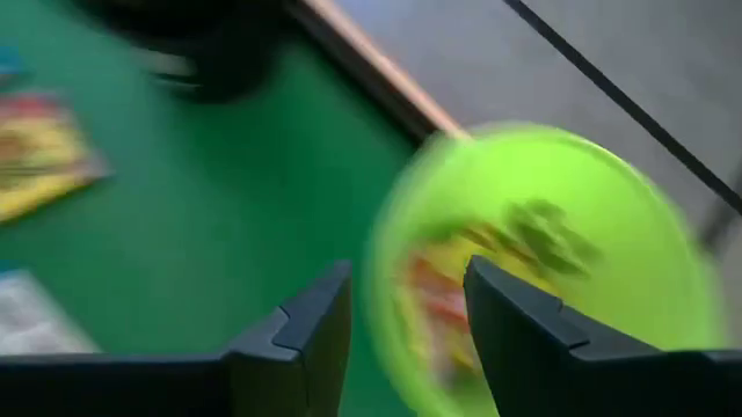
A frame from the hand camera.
Sideways, where's the green bucket @ (545, 255) compared to the fingertips?
1: right: 10 centimeters
2: left: 10 centimeters
-> 1
Estimate the distance between the camera and the green bucket @ (545, 255).
1: 37 centimeters
2: 17 centimeters
3: 25 centimeters
4: 53 centimeters
-> 3
